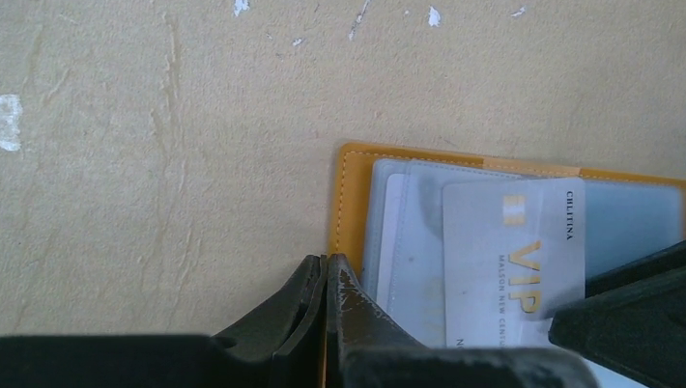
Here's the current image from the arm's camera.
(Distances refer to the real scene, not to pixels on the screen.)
How far is point (107, 115) located from point (367, 116)?

I'd say 88mm.

i need the depth for point (367, 116)

It's roughly 153mm from the lens.

In three-dimensional space, how far apart are point (248, 122) and point (557, 316)?

They're about 126mm apart.

Tell me whether point (605, 324) is closer to the camera than point (484, 364). (Y/N)

N

